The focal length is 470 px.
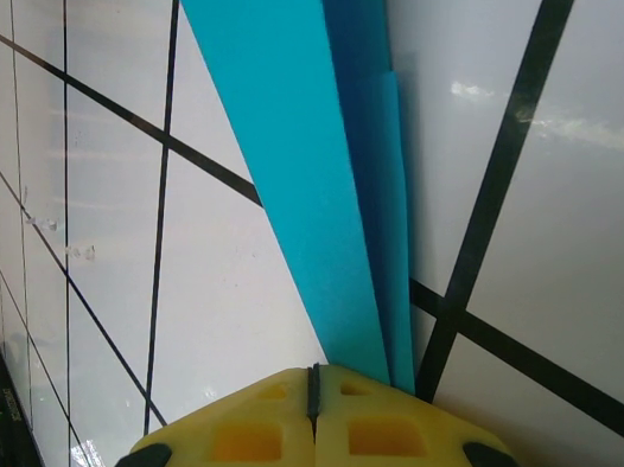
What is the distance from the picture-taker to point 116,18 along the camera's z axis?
15.2cm

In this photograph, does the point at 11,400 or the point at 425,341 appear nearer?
the point at 425,341

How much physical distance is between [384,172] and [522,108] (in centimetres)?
2.2

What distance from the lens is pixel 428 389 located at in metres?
0.080

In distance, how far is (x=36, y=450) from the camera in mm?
383

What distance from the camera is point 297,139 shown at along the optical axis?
0.250ft

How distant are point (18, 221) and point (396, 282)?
0.326m

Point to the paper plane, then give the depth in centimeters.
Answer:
(295, 134), 7.6 centimeters

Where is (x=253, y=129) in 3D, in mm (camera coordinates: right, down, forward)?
(-10, -18, 80)

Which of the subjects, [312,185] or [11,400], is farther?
[11,400]

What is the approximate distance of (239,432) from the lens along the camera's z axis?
7.1cm

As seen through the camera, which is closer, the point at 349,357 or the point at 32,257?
the point at 349,357

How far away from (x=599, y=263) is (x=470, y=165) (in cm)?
2.1

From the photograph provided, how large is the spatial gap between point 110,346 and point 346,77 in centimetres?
17.8

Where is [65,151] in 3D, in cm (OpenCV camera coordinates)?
(-11.5, -3.9, 21.5)

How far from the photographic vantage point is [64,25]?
19.4 cm

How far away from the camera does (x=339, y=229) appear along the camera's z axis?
7.9cm

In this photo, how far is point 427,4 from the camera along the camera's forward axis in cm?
6.9
